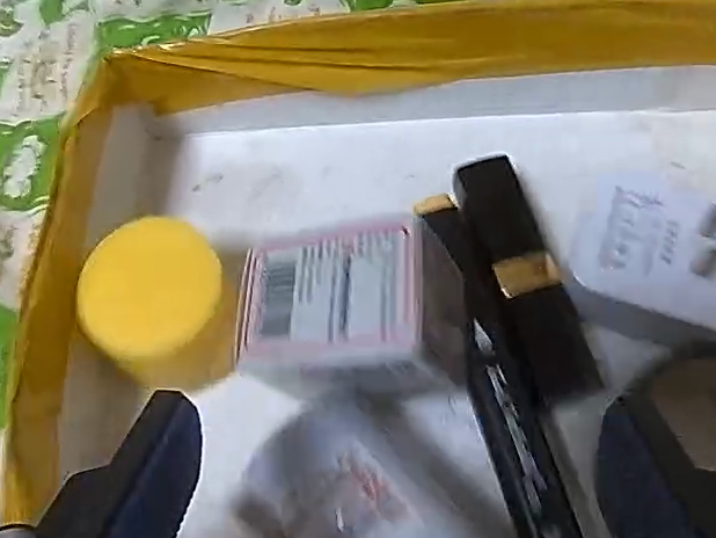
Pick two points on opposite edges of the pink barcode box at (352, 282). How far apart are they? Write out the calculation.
Actual size: about 3.6 cm
Endpoints: (350, 375), (354, 223)
Size in pixels = sqrt((354 - 350)^2 + (375 - 223)^2) = 152 px
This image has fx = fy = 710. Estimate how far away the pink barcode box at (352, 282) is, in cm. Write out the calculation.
Distance = focal length * actual size / size in pixels = 710 * 3.6 / 152 = 16.8 cm
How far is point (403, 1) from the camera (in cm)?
23.6
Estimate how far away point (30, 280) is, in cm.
16.1
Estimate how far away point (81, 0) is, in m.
0.26
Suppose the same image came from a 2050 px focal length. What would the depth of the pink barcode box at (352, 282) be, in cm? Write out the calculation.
Distance = focal length * actual size / size in pixels = 2050 * 3.6 / 152 = 48.6 cm
